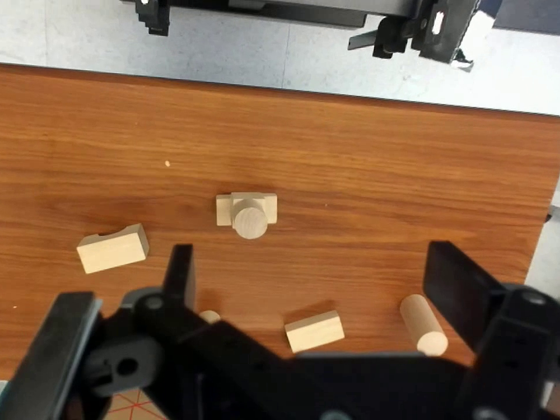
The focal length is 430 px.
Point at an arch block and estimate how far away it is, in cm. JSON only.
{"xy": [113, 249], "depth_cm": 42.7}
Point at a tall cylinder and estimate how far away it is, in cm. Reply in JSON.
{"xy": [422, 324], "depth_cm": 50.0}
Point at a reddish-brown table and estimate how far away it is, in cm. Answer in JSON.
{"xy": [362, 163], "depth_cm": 45.1}
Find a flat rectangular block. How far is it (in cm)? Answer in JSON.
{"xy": [315, 331], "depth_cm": 51.8}
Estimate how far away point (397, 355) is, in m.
0.097
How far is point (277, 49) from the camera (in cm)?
112.6
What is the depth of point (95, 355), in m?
0.105
